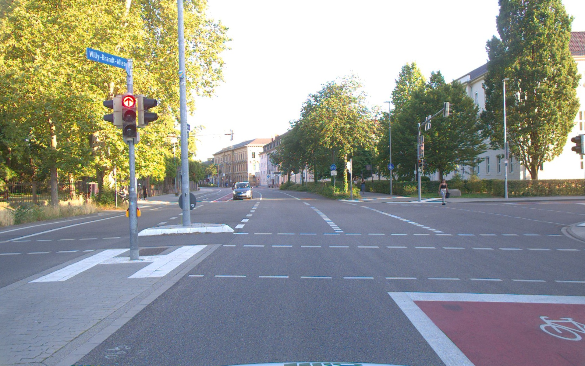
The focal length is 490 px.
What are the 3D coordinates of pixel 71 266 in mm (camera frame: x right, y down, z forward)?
(-4410, 1605, 9617)

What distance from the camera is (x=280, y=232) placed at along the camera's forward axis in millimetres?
15416

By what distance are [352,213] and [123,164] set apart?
20.2 m

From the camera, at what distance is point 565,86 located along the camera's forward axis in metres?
38.7

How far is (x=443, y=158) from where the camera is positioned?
44648mm

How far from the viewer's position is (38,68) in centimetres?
2289

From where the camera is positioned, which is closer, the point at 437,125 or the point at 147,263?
the point at 147,263

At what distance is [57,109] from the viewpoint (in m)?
29.8

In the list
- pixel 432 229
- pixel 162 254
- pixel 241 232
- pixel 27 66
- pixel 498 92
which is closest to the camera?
pixel 162 254

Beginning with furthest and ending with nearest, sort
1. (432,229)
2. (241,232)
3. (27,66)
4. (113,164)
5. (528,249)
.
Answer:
(113,164) > (27,66) > (432,229) > (241,232) > (528,249)

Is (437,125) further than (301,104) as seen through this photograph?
No

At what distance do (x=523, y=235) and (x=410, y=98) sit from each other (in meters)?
35.7

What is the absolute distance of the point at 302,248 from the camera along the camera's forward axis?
11.6 m

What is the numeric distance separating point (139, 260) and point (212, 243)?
2831 mm

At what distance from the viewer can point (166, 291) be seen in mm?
6971

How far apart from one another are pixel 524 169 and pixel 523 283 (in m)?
49.0

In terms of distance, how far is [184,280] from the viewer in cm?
766

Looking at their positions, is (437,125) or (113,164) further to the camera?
(437,125)

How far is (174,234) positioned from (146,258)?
5237 mm

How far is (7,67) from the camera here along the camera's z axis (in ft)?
78.8

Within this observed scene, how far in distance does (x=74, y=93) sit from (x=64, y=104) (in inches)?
139

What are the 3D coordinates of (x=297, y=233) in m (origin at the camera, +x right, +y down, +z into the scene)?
(0.00, 1.56, 14.94)

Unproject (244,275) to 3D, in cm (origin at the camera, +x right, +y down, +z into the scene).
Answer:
(-87, 150, 808)
